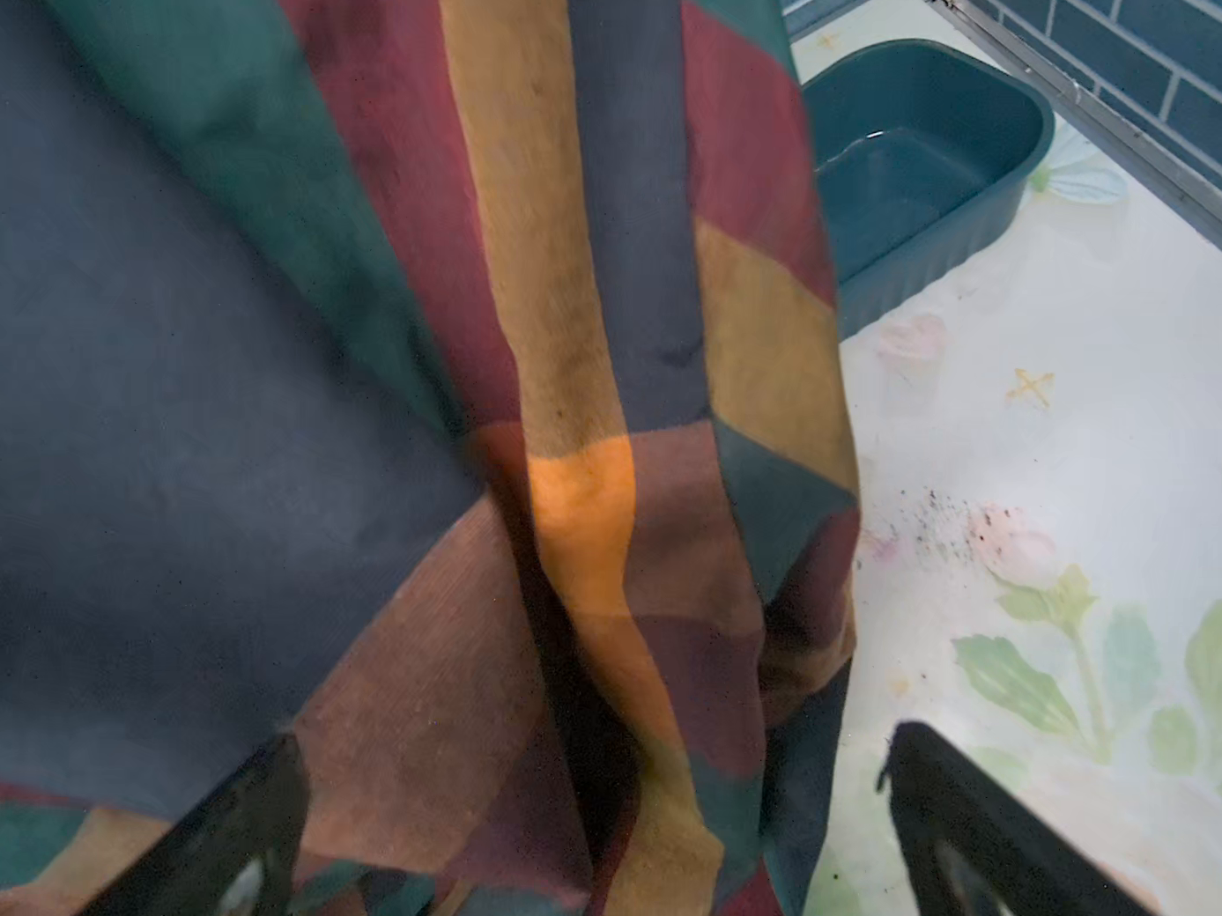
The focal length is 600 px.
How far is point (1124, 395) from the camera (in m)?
0.32
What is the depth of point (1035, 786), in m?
0.26
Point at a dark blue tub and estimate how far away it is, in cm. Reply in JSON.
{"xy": [931, 131], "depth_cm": 43.9}
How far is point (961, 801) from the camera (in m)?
0.08
